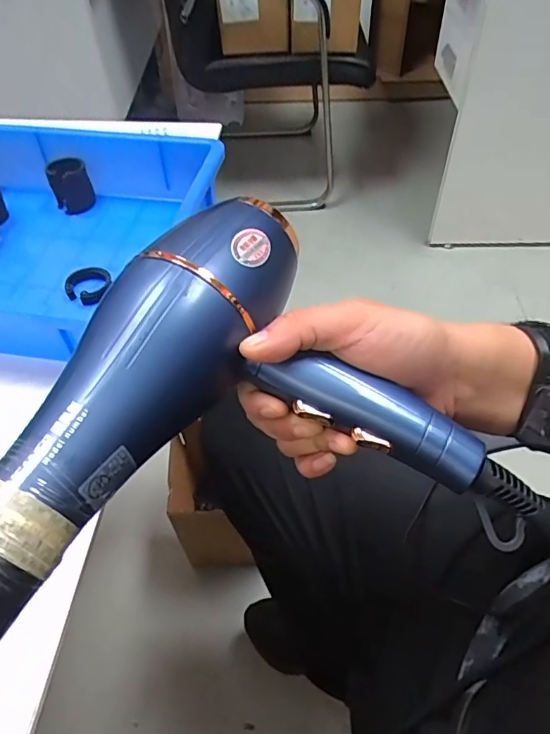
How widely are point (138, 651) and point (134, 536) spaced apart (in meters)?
0.20

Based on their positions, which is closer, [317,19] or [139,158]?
[139,158]

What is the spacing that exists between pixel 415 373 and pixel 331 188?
1528mm

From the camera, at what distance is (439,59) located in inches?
63.59

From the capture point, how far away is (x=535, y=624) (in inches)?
11.54

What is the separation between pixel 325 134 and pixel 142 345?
67.85 inches

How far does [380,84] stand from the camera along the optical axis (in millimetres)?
2227

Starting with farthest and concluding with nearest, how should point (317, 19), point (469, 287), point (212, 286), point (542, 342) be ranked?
1. point (469, 287)
2. point (317, 19)
3. point (542, 342)
4. point (212, 286)

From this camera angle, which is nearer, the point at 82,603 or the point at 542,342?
the point at 542,342

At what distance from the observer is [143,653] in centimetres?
93.0

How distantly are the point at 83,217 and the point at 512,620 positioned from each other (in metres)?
0.49

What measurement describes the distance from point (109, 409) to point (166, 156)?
1.099 ft

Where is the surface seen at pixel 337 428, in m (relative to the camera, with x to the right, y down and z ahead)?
(0.033, 0.032, 0.269)

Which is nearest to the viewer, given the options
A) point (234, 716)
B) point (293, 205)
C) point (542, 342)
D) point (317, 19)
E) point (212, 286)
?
point (212, 286)

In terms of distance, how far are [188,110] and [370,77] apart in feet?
3.11

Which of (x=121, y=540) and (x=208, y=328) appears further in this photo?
(x=121, y=540)

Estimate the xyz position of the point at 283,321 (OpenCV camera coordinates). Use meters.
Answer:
(0.004, -0.022, 0.257)

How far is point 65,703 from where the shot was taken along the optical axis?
875mm

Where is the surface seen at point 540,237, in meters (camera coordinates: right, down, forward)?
(0.821, -0.400, 1.589)

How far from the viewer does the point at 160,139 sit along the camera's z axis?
47.5cm

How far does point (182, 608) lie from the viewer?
3.137 ft

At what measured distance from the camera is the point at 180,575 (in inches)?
38.53

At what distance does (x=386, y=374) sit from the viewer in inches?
10.46
